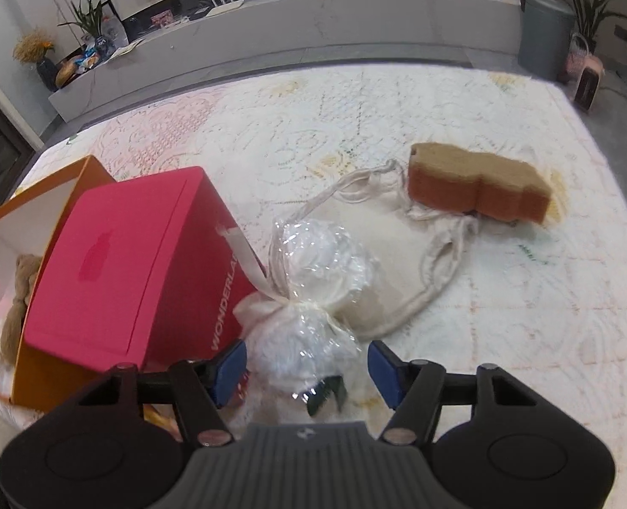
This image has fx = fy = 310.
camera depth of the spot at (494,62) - 108 cm
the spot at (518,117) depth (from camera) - 30 cm
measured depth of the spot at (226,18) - 122 cm
